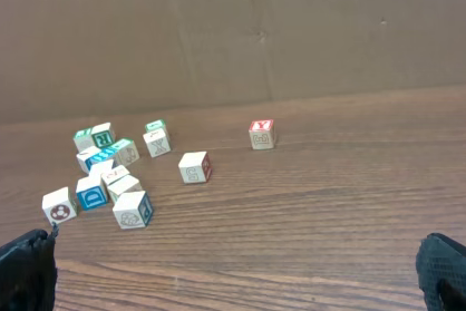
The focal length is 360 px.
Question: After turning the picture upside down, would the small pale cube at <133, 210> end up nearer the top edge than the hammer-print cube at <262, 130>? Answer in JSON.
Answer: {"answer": "yes"}

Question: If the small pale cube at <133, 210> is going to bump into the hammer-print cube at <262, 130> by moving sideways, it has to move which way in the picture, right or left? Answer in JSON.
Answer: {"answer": "right"}

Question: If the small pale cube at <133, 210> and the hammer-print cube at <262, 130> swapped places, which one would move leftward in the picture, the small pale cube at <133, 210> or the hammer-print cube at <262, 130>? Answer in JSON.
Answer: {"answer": "the hammer-print cube"}

